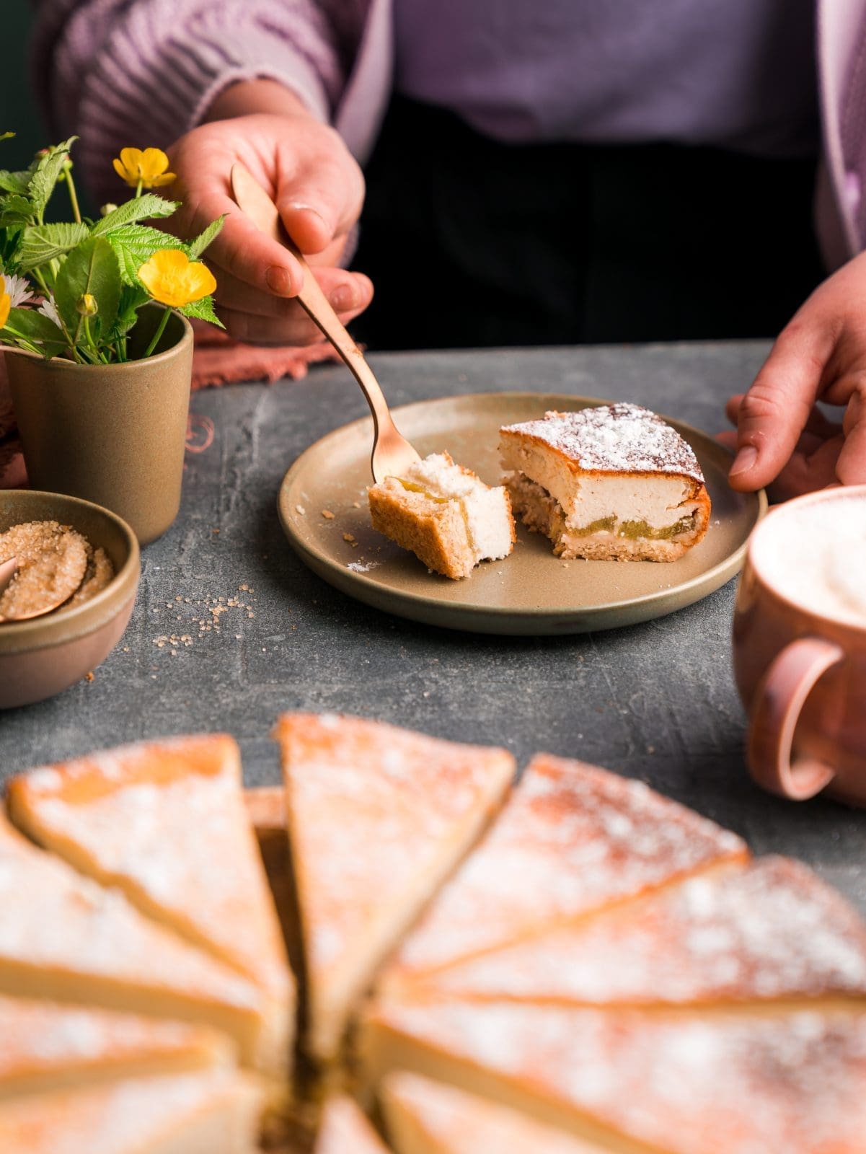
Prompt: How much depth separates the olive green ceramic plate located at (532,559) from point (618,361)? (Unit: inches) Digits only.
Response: 8.3

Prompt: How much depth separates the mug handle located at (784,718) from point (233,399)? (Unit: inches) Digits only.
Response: 13.6

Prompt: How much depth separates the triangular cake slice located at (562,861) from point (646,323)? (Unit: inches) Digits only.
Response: 20.8

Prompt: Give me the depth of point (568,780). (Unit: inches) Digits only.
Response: 23.4

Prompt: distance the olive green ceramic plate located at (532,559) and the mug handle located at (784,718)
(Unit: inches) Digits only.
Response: 8.1

